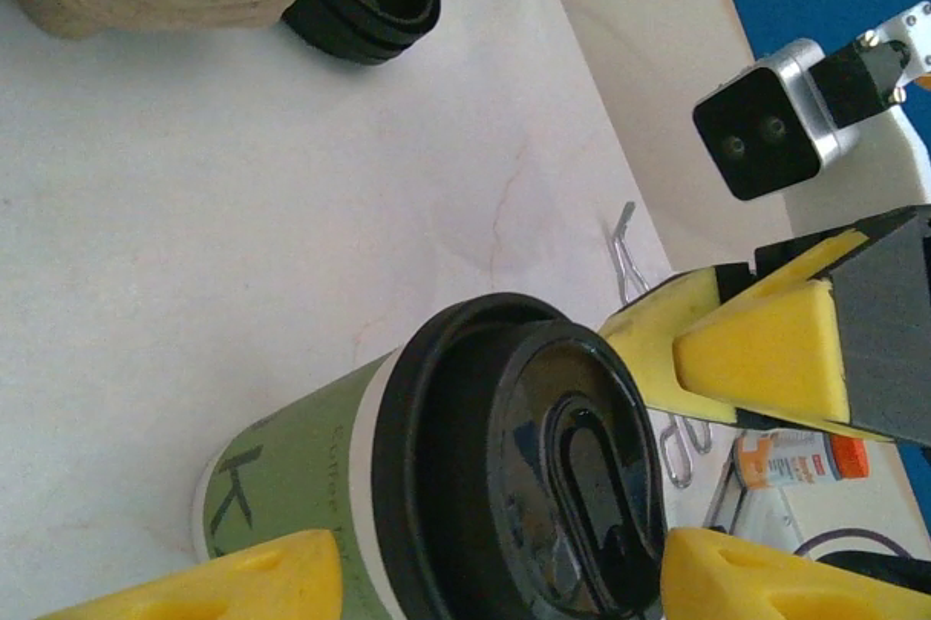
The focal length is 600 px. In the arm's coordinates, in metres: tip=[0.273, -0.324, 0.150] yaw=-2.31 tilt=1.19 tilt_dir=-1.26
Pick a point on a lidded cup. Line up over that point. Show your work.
Lidded cup: pixel (461, 476)
Going straight down, the gripper lands at: (418, 569)
Error right in the image ≈ 0.001 m
Error up in the image ≈ 0.014 m
Image right, in the arm's axes = (cos(yaw), sin(yaw)) = (cos(-2.31), sin(-2.31)) = (-0.674, -0.739)
Image up, in the arm's axes = (-sin(yaw), cos(yaw)) = (0.739, -0.674)
Move = error right × image right + error up × image up = 0.001 × (-0.674, -0.739) + 0.014 × (0.739, -0.674) = (0.010, -0.010) m
Goal = tip + move = (0.273, -0.324) + (0.010, -0.010) = (0.283, -0.334) m
Length of the move = √(0.010² + (-0.010)²) = 0.014 m
Lined up before moving (within 0.02 m)? 0.014 < 0.02, so yes
